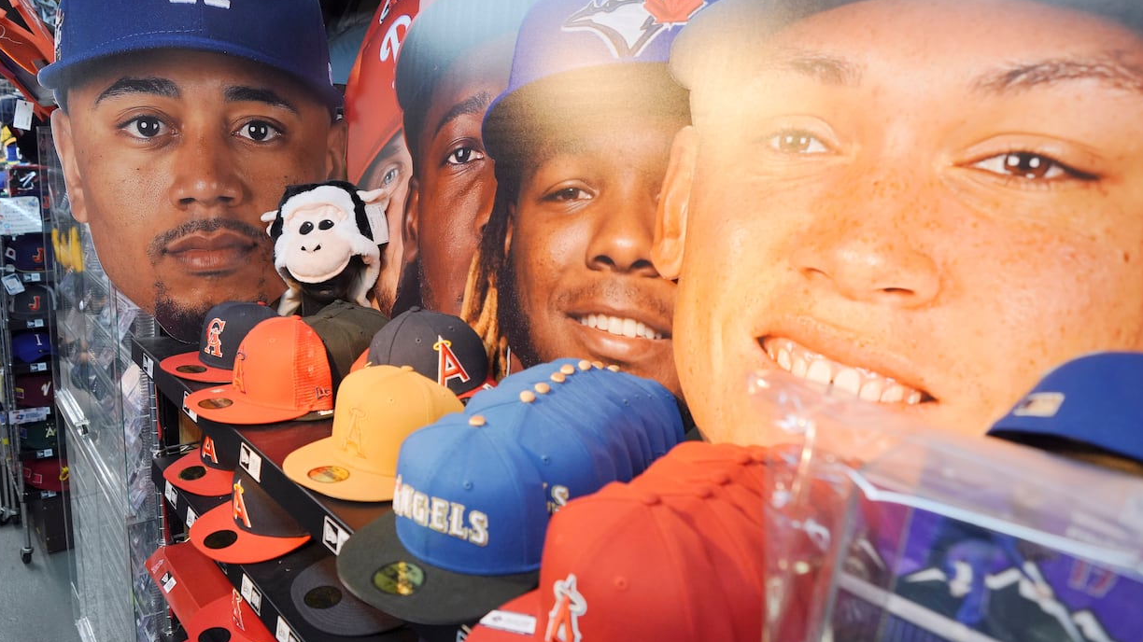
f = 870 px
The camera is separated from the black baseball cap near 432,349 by 4 ft.
